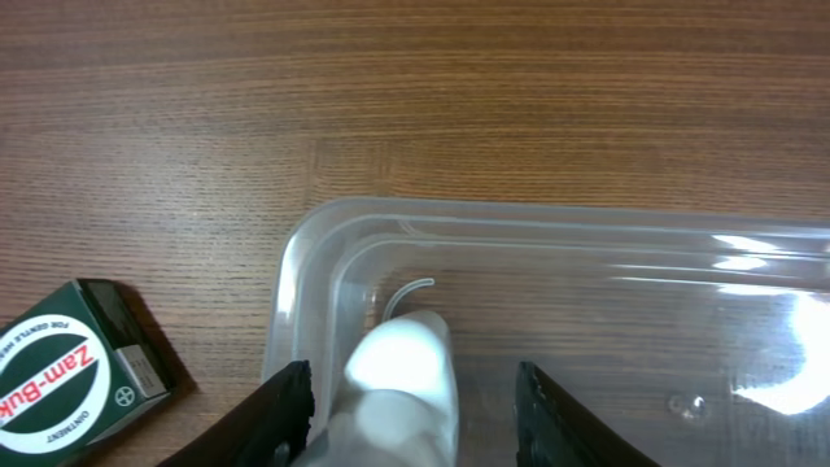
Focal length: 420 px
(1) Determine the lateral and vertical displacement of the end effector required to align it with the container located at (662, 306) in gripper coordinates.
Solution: right 116 millimeters and down 45 millimeters
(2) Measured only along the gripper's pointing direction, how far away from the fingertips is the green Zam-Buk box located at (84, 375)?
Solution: 60 millimeters
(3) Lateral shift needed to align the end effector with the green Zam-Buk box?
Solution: left 140 millimeters
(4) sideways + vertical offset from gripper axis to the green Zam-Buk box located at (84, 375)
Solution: left 140 millimeters and down 59 millimeters
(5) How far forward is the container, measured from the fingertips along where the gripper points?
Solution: 92 millimeters
